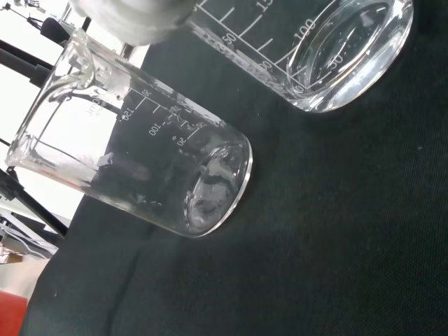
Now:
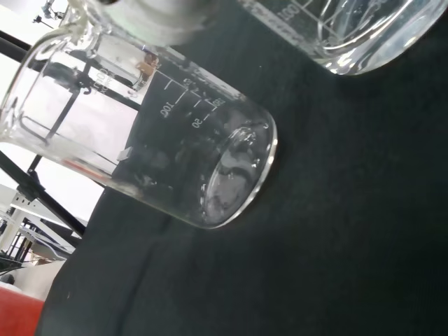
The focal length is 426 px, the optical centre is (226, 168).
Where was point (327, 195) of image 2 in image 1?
[293, 215]
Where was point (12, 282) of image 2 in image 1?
out of view
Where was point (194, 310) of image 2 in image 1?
[179, 309]
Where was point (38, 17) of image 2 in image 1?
[7, 4]
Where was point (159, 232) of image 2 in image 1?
[145, 237]
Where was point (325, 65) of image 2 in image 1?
[293, 103]
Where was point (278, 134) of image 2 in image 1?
[253, 155]
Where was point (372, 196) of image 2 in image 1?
[327, 218]
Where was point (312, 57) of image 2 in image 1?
[282, 97]
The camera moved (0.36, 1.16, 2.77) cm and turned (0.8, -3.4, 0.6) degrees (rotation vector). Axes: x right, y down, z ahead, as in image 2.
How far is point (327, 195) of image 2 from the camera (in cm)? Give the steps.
Match in image 1: (293, 215)
Lens distortion: small
Without the rotation = (293, 215) rotated by (-0.8, 3.4, -0.6) degrees = (320, 221)
Disparity in y = 221 - 195 = 26 px
Pixels from centre = 221 - 168 = 53 px
Depth = (focal length * move down - pixels from centre * move ahead) / disparity = (426 * 1.16 - 53 * 2.77) / 26 = (494.16 - 146.81) / 26 = 347.35 / 26 = 13.4 cm
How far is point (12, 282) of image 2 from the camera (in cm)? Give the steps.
Match in image 1: out of view, so can't triangulate
Estimated depth: about 83.4 cm
